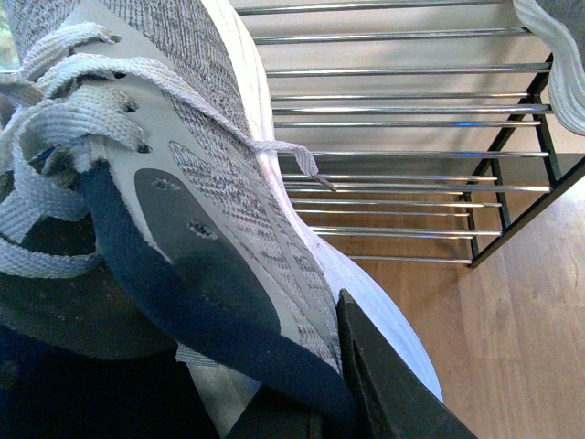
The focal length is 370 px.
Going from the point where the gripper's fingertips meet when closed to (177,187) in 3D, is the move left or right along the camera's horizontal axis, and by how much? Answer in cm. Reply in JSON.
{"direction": "left", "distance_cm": 3.1}

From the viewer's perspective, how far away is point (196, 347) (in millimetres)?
61

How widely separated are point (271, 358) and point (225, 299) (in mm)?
13

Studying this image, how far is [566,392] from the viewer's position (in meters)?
0.648

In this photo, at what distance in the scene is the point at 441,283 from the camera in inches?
29.37

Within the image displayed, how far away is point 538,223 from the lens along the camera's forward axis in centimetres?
77.5

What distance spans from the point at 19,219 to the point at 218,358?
52 mm

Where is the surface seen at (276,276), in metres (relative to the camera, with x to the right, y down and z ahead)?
(-0.003, 0.011, 0.075)

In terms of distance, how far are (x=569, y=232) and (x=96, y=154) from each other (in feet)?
3.049

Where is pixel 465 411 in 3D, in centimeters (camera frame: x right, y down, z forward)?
(31.4, 33.7, 65.3)

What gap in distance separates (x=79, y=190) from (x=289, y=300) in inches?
1.88

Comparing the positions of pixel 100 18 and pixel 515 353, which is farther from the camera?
pixel 515 353

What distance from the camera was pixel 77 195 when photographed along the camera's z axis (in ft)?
0.239

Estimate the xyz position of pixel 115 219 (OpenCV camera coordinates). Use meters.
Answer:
(-0.030, -0.001, 0.062)

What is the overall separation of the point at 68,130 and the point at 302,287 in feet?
0.182

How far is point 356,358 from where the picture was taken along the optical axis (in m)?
0.071

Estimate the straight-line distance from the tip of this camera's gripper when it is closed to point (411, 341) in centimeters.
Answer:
4.4

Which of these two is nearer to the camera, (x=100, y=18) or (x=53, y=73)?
(x=53, y=73)

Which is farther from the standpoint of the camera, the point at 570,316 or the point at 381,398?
the point at 570,316

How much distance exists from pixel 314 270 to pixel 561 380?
79.2 cm

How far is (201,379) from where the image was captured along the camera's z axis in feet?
0.273

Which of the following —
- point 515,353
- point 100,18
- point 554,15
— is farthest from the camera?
point 515,353

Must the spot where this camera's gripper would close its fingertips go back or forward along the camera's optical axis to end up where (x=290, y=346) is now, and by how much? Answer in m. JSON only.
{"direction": "back", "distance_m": 0.037}

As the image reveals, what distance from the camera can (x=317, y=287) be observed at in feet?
0.286

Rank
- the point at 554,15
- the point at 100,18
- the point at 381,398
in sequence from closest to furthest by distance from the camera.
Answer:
the point at 381,398 < the point at 100,18 < the point at 554,15

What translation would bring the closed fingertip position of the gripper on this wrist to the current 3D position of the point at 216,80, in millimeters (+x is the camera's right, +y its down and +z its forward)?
(-33, -66, 12)

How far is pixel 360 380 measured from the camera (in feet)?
0.225
